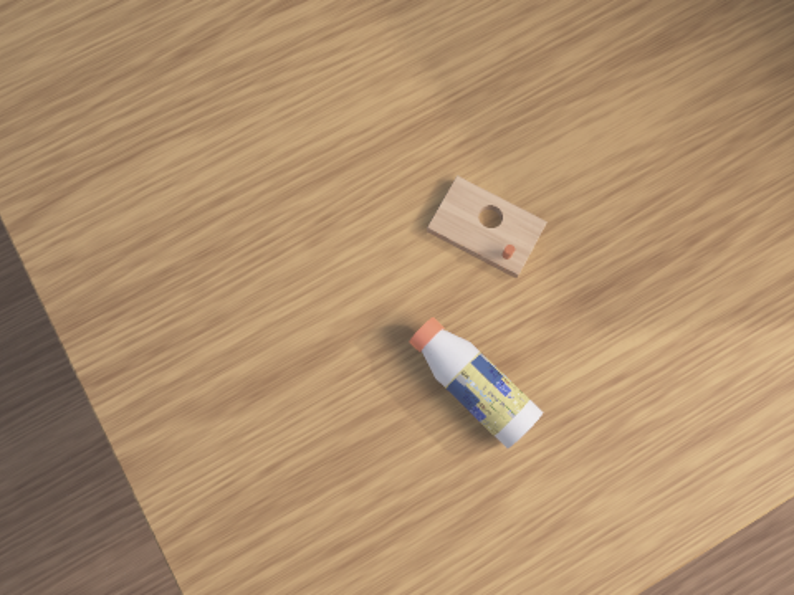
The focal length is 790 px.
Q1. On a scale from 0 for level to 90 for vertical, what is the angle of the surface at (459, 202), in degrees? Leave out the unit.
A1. 0

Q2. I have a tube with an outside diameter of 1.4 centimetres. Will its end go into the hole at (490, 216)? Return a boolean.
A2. true

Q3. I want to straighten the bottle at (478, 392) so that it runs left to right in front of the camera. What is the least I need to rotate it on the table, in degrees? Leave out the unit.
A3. 45

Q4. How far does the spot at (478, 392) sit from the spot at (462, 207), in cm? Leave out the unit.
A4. 17.5

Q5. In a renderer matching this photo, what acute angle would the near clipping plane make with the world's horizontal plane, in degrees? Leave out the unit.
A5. 14

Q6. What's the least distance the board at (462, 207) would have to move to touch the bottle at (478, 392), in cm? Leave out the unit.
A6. 7.4

